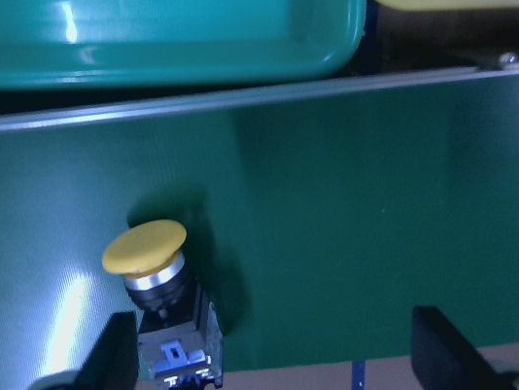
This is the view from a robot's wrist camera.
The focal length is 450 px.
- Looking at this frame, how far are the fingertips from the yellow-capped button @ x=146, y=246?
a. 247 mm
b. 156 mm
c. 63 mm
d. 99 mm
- c
